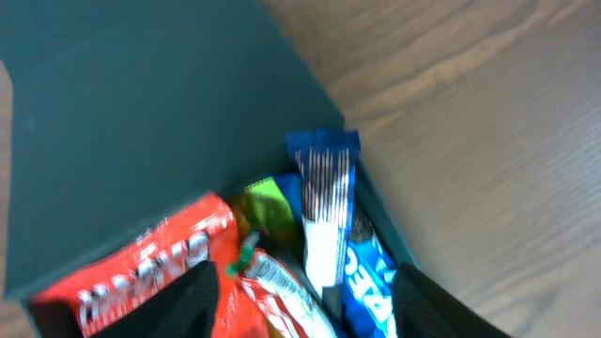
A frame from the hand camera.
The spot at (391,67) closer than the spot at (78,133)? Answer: No.
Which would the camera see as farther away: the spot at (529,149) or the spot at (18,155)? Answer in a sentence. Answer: The spot at (529,149) is the farther one.
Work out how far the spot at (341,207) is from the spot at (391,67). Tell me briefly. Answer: 14.9 cm or so.
